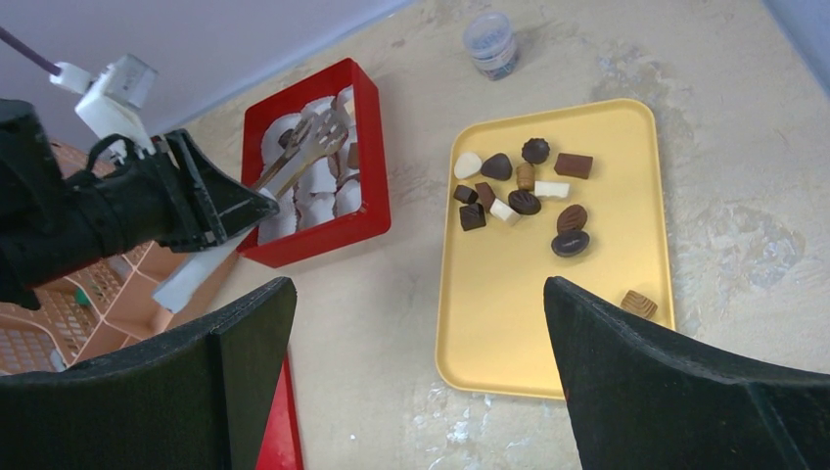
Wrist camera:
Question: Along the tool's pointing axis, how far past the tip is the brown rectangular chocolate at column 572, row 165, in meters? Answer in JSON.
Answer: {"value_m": 0.255}

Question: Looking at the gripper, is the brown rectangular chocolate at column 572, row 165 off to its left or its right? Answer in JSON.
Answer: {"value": "right"}

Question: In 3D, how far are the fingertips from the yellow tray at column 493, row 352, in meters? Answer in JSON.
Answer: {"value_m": 0.304}

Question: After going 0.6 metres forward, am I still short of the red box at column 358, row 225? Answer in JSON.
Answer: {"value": false}

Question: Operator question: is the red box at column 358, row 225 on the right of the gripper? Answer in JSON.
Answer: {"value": false}

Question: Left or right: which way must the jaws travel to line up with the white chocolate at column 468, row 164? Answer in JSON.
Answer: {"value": "right"}

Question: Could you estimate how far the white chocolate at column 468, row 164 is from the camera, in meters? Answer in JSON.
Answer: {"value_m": 0.493}

